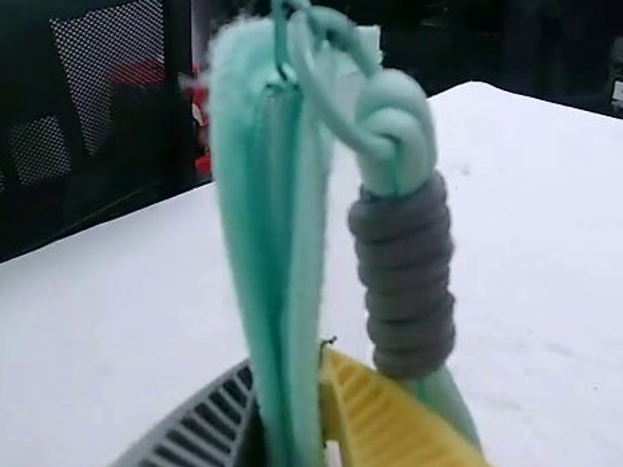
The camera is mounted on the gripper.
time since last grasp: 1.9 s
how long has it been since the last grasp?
it's been 1.9 s since the last grasp.
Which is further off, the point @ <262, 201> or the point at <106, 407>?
point at <106, 407>
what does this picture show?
a close-up of a mint green strap and a knotted cord with grey wrapping, held over a white table with ribbed grey and yellow gripper fingers at the bottom.
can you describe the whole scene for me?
a mint green fabric strap and a matching cord with a grey coiled wrap hang right in front of the camera, above a plain white tabletop. ribbed grey and yellow gripper fingers poke in from the bottom edge. behind the table it's mostly dark, with a black mesh panel and a bit of red on the left.
